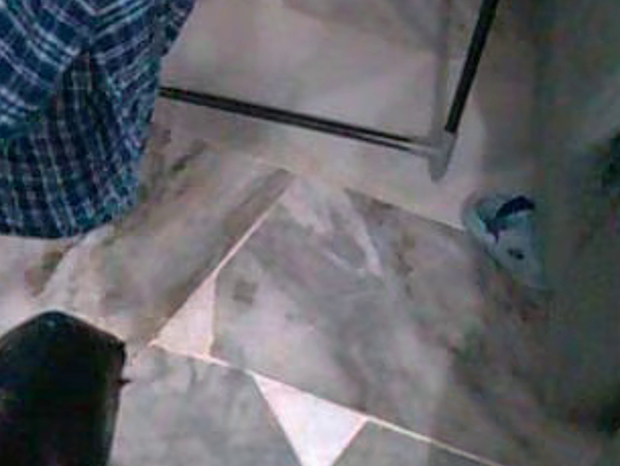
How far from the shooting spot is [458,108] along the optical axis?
1.069 meters

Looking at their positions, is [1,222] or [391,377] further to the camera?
[391,377]

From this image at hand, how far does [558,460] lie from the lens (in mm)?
884

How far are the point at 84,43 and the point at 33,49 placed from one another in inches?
1.66

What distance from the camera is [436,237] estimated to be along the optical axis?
105.3 centimetres

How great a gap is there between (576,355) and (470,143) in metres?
0.426

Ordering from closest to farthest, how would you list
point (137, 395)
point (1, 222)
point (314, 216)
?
point (1, 222) < point (137, 395) < point (314, 216)

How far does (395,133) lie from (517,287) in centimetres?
27.7

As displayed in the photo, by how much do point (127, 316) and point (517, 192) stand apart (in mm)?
537

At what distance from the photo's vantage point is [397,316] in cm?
97.3

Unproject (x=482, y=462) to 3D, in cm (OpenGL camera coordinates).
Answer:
(18.8, -24.9, -87.1)

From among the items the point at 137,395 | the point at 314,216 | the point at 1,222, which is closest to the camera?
the point at 1,222

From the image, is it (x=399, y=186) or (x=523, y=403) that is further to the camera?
(x=399, y=186)

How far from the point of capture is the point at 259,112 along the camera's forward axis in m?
1.122

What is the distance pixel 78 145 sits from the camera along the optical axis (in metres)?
0.502

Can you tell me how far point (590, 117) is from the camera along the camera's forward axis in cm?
73.9

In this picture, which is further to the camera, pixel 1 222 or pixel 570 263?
pixel 570 263

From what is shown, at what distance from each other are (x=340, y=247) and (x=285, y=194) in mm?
103

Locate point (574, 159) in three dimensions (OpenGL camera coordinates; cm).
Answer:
(24.6, 6.7, -77.3)

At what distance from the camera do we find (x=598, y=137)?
0.737m

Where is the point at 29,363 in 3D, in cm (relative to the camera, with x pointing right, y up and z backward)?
(-2.7, -1.3, -7.9)

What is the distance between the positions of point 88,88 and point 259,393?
487mm

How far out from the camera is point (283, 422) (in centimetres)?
87.2
